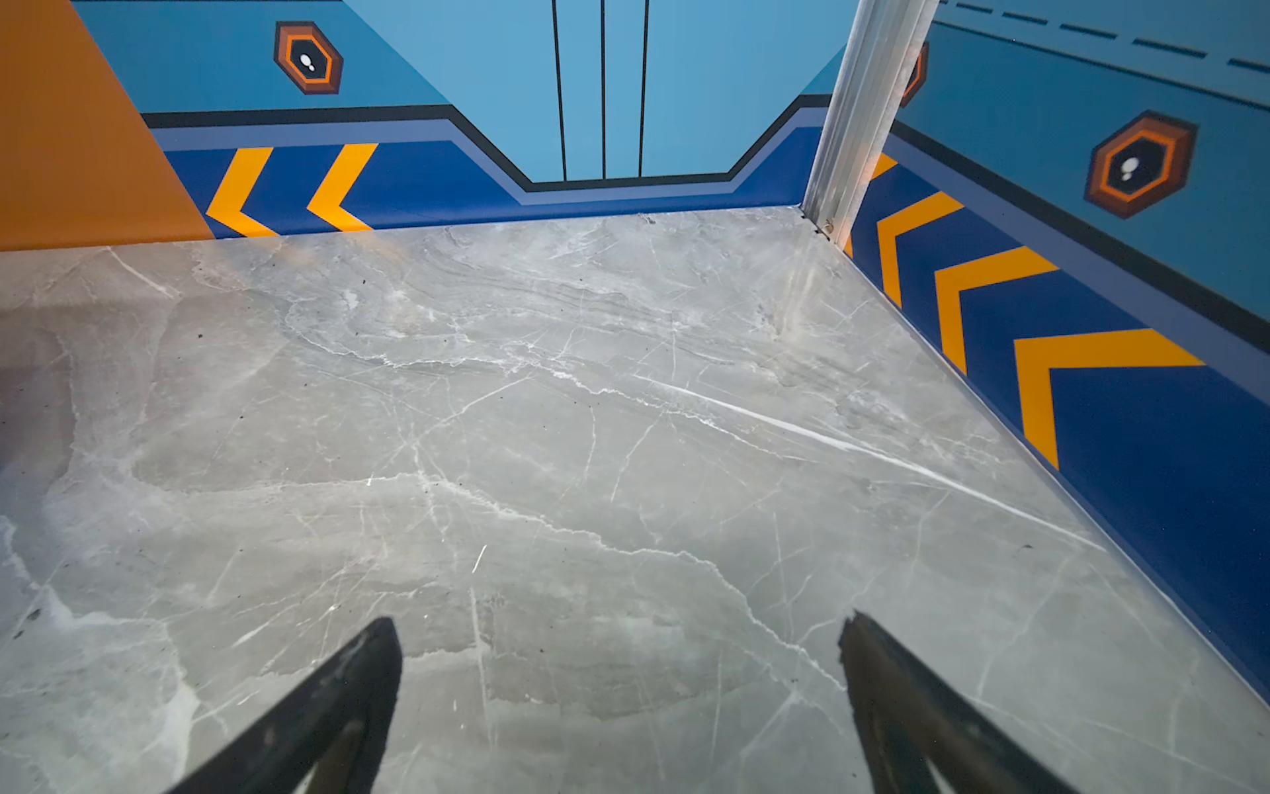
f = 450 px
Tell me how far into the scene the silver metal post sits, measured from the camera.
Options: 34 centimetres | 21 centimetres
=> 34 centimetres
